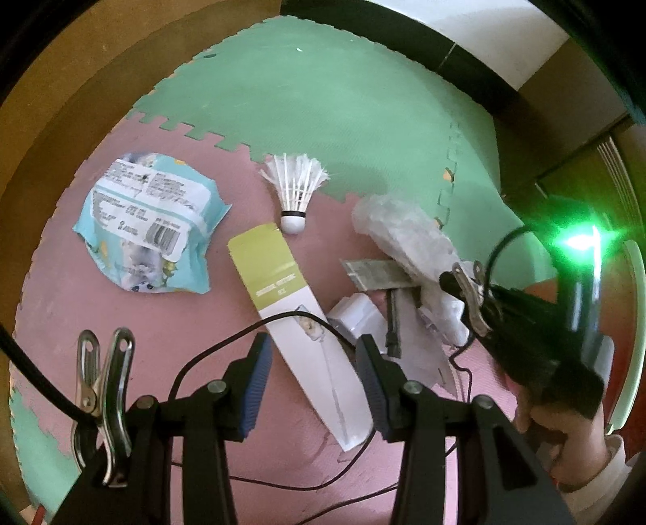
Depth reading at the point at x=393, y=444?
Roughly 256 mm.
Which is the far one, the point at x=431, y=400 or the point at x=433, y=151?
The more distant is the point at x=433, y=151.
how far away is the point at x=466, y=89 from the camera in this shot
Somewhere near 437 mm.
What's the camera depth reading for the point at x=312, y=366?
About 217 mm from the camera.
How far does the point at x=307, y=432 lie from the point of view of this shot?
Its depth is about 244 mm.
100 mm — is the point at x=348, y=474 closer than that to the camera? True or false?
false
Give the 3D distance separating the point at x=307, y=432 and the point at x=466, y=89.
roughly 846 mm
